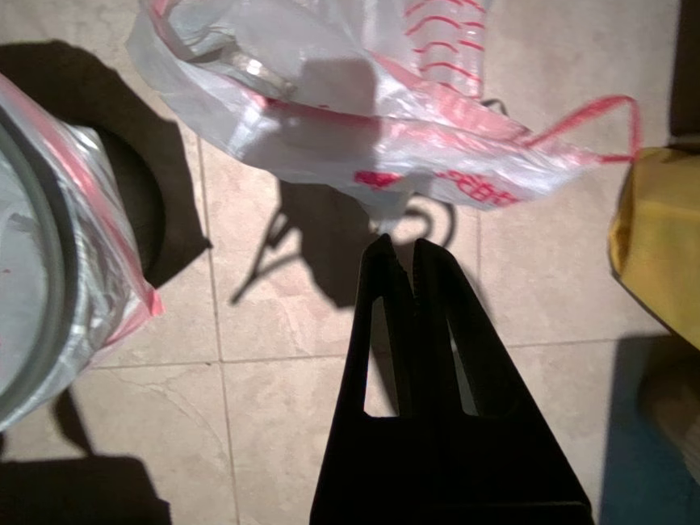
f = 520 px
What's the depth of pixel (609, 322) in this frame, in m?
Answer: 0.633m
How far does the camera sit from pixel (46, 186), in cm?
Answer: 29.7cm
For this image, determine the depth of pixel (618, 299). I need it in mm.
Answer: 626mm
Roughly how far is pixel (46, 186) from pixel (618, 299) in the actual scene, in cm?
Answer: 60.7cm
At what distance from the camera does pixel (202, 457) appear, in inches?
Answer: 25.4in
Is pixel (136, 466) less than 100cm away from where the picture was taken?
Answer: yes
